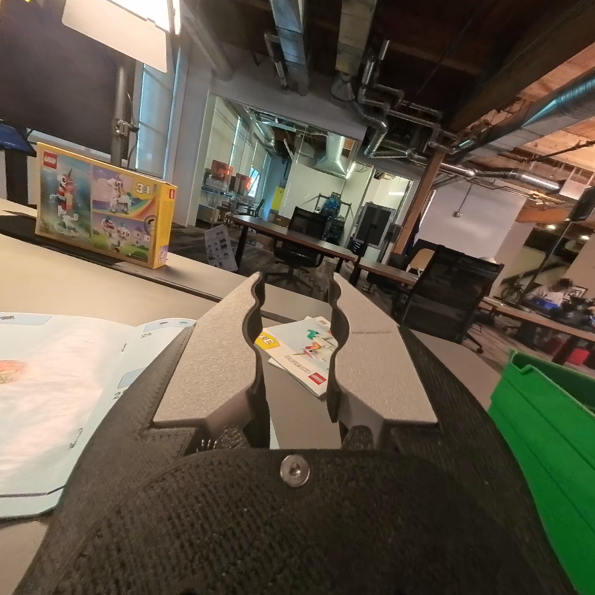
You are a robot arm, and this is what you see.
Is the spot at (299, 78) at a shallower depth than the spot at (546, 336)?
yes
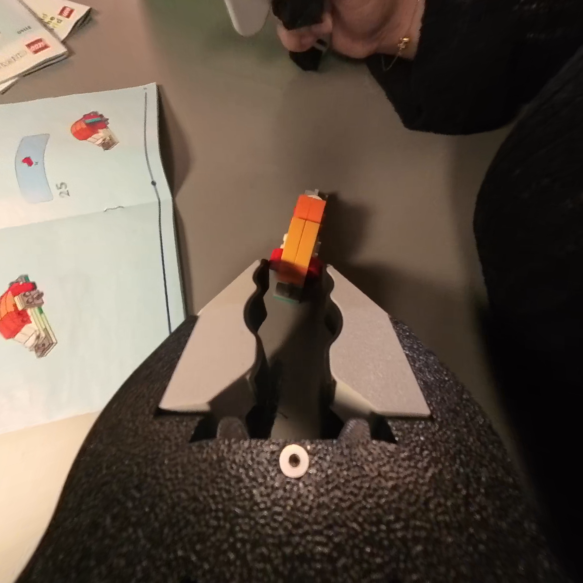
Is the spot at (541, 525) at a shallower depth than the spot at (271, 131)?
yes
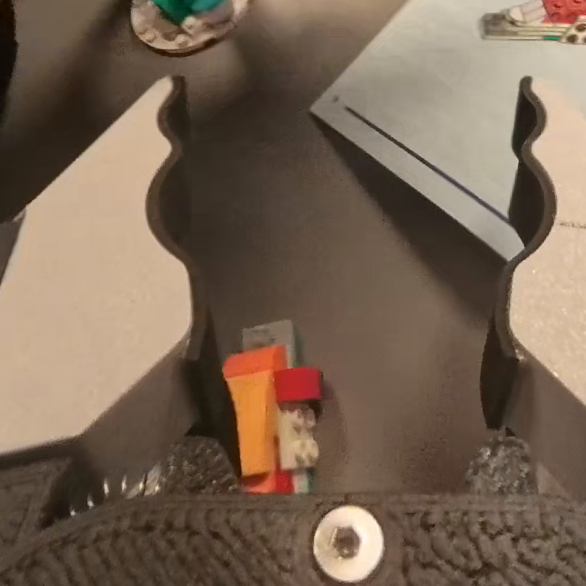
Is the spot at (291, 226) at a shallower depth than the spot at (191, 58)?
yes
